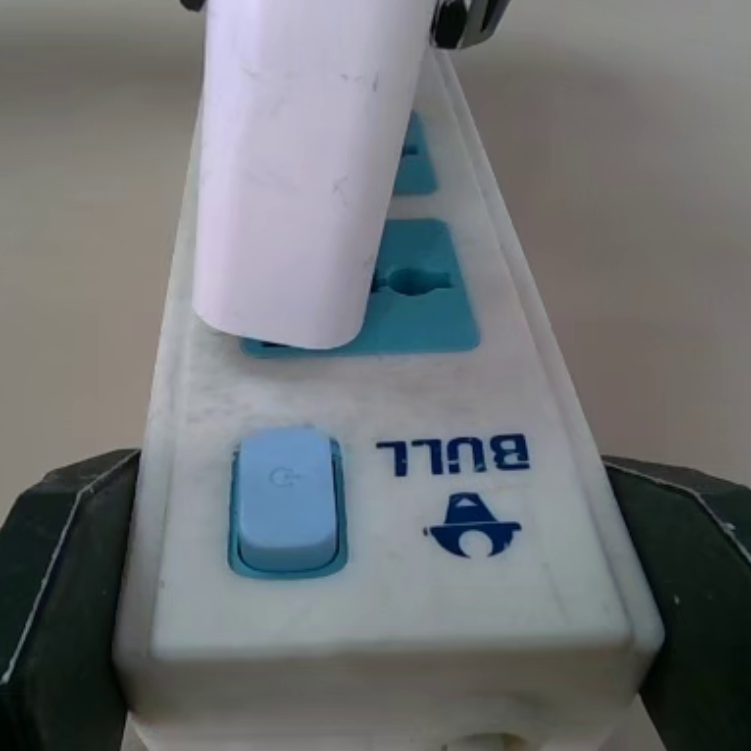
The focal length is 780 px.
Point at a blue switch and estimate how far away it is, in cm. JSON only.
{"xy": [287, 528], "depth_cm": 8.0}
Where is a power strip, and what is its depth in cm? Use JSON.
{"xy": [483, 606], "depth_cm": 7.6}
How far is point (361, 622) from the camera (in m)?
0.077
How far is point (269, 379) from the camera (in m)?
0.096
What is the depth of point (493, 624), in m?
0.075
